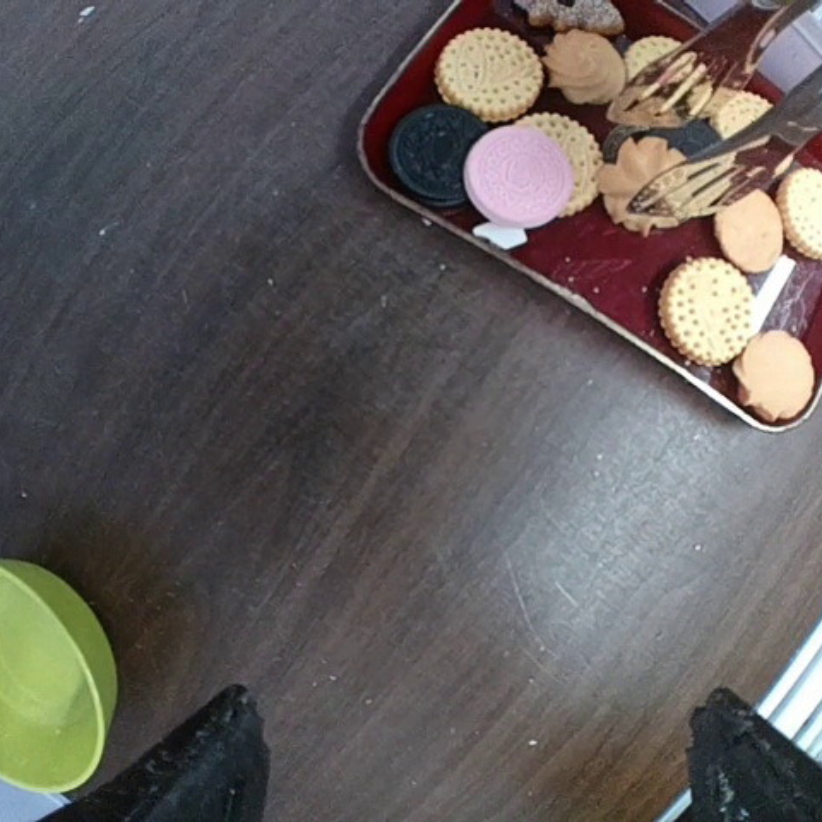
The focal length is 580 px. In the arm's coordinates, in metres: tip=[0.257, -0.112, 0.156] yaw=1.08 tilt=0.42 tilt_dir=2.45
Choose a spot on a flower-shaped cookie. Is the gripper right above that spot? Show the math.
Flower-shaped cookie: at (637, 168)
Going straight down, the gripper lands at: (446, 548)
Error right in the picture ≈ 0.079 m
Error up in the picture ≈ 0.164 m
Picture right, in the arm's axes = (cos(yaw), sin(yaw)) = (cos(1.08), sin(1.08)) = (0.471, 0.882)
Picture up, in the arm's axes = (-sin(yaw), cos(yaw)) = (-0.882, 0.471)
Move = error right × picture right + error up × picture up = 0.079 × (0.471, 0.882) + 0.164 × (-0.882, 0.471) = (-0.107, 0.147) m
Target = tip + move = (0.257, -0.112) + (-0.107, 0.147) = (0.150, 0.035) m
Length of the move = √((-0.107)² + 0.147²) = 0.182 m
Lined up (within 0.02 m)? 0.182 ≥ 0.02, so no
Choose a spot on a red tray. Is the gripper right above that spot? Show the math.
Red tray: at (586, 261)
Going straight down, the gripper lands at: (446, 548)
Error right in the picture ≈ 0.060 m
Error up in the picture ≈ 0.125 m
Picture right, in the arm's axes = (cos(yaw), sin(yaw)) = (cos(1.08), sin(1.08)) = (0.471, 0.882)
Picture up, in the arm's axes = (-sin(yaw), cos(yaw)) = (-0.882, 0.471)
Move = error right × picture right + error up × picture up = 0.060 × (0.471, 0.882) + 0.125 × (-0.882, 0.471) = (-0.082, 0.112) m
Target = tip + move = (0.257, -0.112) + (-0.082, 0.112) = (0.175, 0.000) m
Length of the move = √((-0.082)² + 0.112²) = 0.139 m
Lined up (within 0.02 m)? 0.139 ≥ 0.02, so no
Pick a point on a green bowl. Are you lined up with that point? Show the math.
Green bowl: at (9, 668)
Going straight down, the gripper lands at: (446, 548)
Error right in the picture ≈ -0.221 m
Error up in the picture ≈ -0.070 m
Picture right, in the arm's axes = (cos(yaw), sin(yaw)) = (cos(1.08), sin(1.08)) = (0.471, 0.882)
Picture up, in the arm's axes = (-sin(yaw), cos(yaw)) = (-0.882, 0.471)
Move = error right × picture right + error up × picture up = -0.221 × (0.471, 0.882) + (-0.070) × (-0.882, 0.471) = (-0.042, -0.228) m
Target = tip + move = (0.257, -0.112) + (-0.042, -0.228) = (0.215, -0.340) m
Length of the move = √((-0.042)² + (-0.228)²) = 0.232 m
Lined up (within 0.02 m)? 0.232 ≥ 0.02, so no
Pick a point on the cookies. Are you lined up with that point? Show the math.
Cookies: at (708, 309)
Going straight down, the gripper lands at: (446, 548)
Error right in the picture ≈ 0.114 m
Error up in the picture ≈ 0.105 m
Picture right, in the arm's axes = (cos(yaw), sin(yaw)) = (cos(1.08), sin(1.08)) = (0.471, 0.882)
Picture up, in the arm's axes = (-sin(yaw), cos(yaw)) = (-0.882, 0.471)
Move = error right × picture right + error up × picture up = 0.114 × (0.471, 0.882) + 0.105 × (-0.882, 0.471) = (-0.039, 0.150) m
Target = tip + move = (0.257, -0.112) + (-0.039, 0.150) = (0.218, 0.038) m
Length of the move = √((-0.039)² + 0.150²) = 0.155 m
Lined up (within 0.02 m)? 0.155 ≥ 0.02, so no
